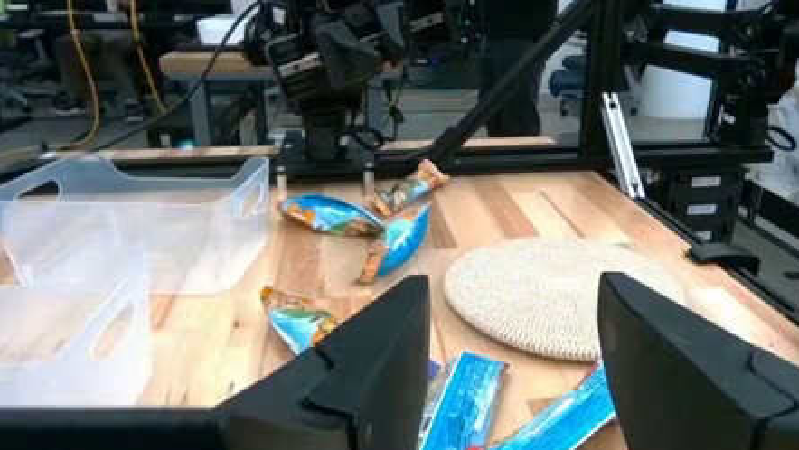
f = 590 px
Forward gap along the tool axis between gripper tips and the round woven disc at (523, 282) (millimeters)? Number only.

345

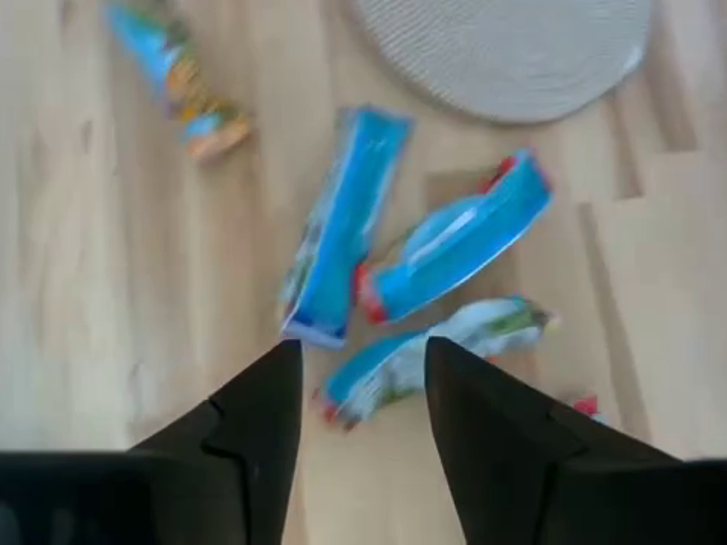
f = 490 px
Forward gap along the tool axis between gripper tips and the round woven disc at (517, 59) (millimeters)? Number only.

221

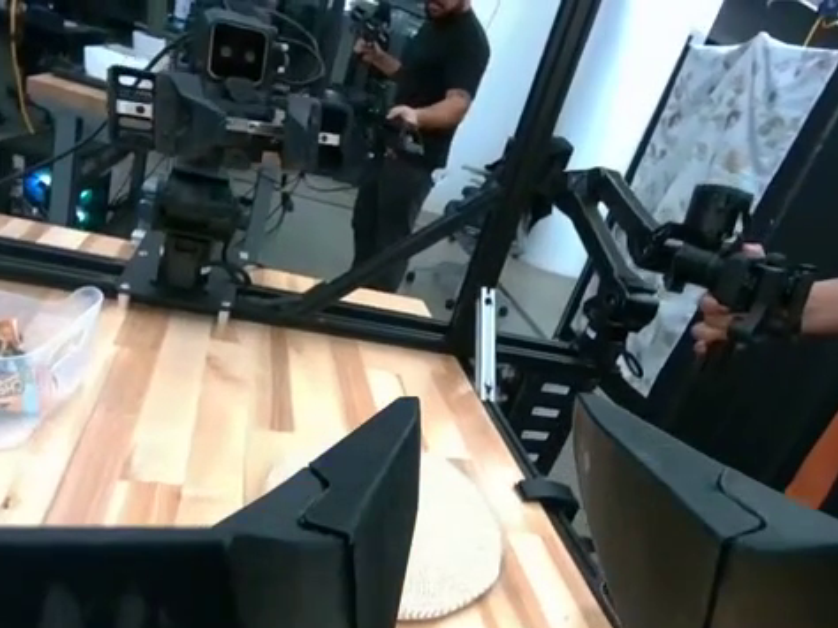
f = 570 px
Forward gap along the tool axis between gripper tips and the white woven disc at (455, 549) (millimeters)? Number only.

269

